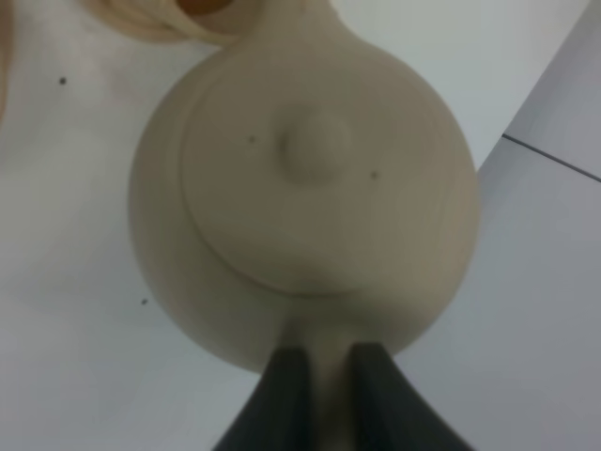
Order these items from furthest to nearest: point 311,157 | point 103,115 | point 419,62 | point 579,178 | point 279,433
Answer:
1. point 579,178
2. point 419,62
3. point 103,115
4. point 311,157
5. point 279,433

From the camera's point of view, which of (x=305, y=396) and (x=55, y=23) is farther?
(x=55, y=23)

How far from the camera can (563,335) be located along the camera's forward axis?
16.28 inches

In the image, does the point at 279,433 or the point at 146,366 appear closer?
the point at 279,433

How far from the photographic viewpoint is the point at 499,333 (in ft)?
1.416

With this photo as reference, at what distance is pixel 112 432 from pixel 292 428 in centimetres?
25.5

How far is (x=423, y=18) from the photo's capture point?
30.4cm

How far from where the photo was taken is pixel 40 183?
0.693 feet

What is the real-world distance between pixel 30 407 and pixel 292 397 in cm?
21.4

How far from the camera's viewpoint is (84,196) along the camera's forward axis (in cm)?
22.6

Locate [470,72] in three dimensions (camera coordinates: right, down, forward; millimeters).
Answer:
(104, -95, 358)

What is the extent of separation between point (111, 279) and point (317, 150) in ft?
0.456

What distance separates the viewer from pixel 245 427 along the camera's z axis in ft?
0.281

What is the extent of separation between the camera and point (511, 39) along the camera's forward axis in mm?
371

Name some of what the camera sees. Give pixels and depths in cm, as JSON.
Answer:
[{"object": "brown teapot", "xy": [305, 187], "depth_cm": 15.6}]

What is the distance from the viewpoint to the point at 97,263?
0.245 m

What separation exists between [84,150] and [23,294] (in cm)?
6.4

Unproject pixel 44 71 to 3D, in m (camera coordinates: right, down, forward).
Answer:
(-0.086, -0.051, 0.193)
